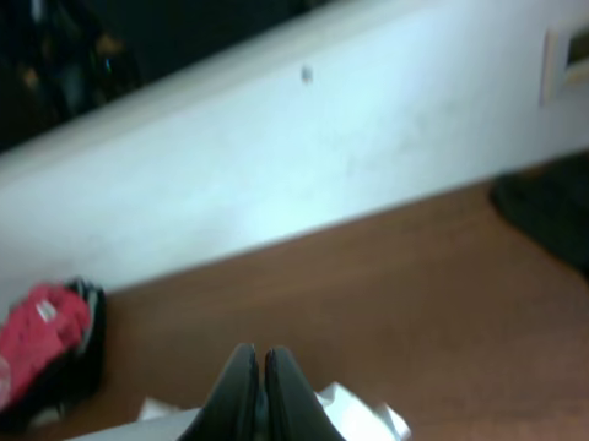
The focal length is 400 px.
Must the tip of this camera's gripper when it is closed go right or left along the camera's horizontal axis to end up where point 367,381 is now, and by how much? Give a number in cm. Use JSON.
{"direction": "right", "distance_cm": 11.8}

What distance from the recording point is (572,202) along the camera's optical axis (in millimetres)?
685

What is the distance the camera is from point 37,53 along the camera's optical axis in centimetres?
61.4

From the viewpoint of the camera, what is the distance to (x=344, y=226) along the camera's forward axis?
836 mm

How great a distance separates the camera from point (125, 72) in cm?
64.2

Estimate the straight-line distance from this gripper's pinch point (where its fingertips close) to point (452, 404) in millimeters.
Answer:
558

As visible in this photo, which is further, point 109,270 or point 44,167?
point 109,270

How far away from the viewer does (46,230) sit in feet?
2.585

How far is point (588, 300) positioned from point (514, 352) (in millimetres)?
129

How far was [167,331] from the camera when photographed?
80.3cm

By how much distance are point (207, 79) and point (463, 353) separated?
1.848ft

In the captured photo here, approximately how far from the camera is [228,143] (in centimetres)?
68.8

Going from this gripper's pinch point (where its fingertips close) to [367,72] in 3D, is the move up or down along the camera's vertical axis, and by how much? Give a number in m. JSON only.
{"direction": "up", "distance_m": 0.262}

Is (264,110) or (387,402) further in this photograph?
(264,110)

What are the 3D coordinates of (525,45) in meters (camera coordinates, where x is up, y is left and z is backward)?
(0.260, -0.342, -0.617)

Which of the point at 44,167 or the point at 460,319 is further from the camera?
the point at 44,167

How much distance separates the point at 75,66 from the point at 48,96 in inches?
3.16

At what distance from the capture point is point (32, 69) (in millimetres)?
628

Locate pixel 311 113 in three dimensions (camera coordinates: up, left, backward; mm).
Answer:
(178, -26, -663)

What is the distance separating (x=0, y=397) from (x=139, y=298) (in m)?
0.331

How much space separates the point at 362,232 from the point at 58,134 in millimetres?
606

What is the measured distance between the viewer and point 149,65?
0.637m

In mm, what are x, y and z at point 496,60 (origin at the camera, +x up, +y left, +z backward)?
(244, -306, -630)

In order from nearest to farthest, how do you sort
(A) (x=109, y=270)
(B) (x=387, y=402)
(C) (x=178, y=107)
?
(B) (x=387, y=402), (C) (x=178, y=107), (A) (x=109, y=270)

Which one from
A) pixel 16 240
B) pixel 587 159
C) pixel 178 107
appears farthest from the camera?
pixel 16 240

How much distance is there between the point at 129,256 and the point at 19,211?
23.7 cm

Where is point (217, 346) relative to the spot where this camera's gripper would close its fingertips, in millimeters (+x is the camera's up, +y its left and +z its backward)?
(-202, 137, -646)
